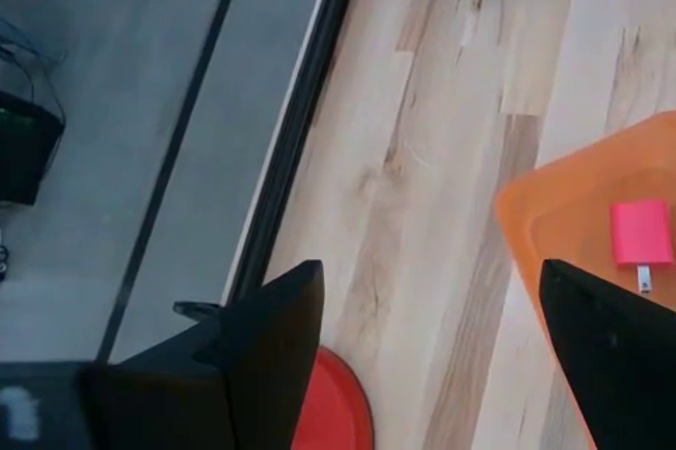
Question: How should I move, left or right, to get my gripper in line with the pink plug at (638, 219)?
Answer: Right

Question: Given the gripper's current pointing direction, how far ahead of the fingertips is the pink plug at (638, 219)? No need to be exact.
Answer: 16cm

